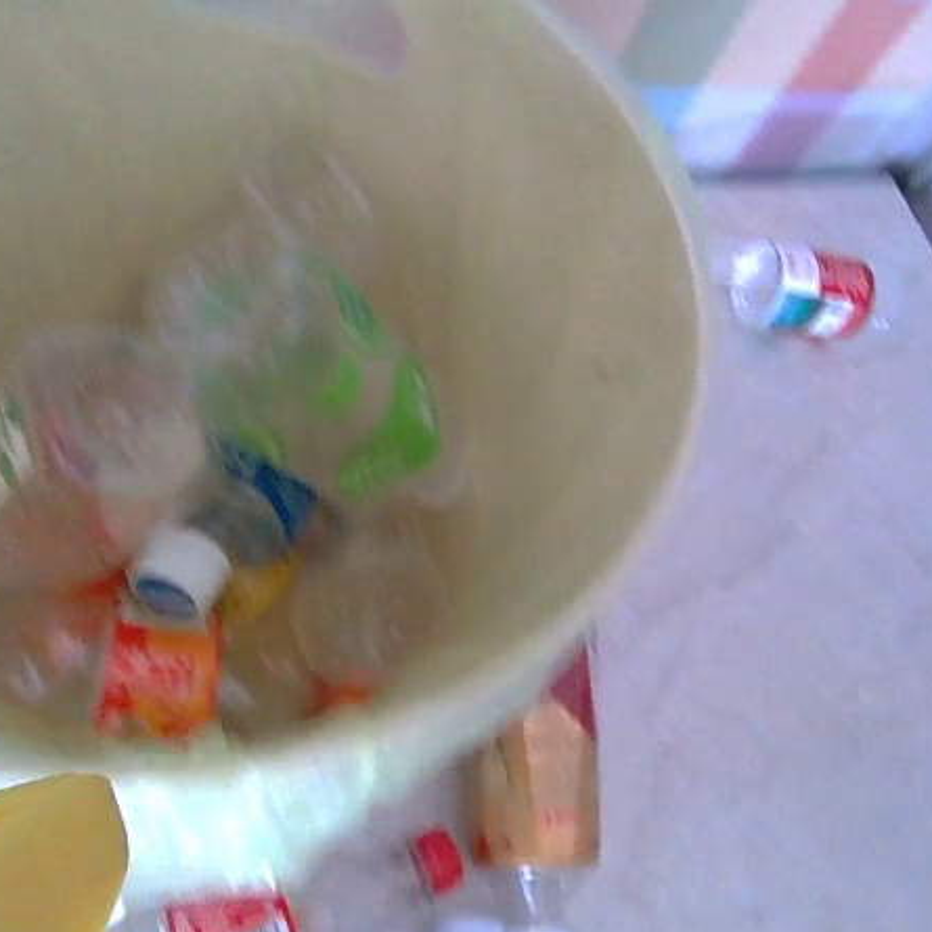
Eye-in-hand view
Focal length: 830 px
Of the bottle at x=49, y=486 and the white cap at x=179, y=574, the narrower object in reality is the white cap.
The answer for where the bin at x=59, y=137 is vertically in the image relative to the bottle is up.
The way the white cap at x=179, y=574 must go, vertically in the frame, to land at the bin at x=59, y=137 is up.
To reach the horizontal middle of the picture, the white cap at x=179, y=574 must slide right.
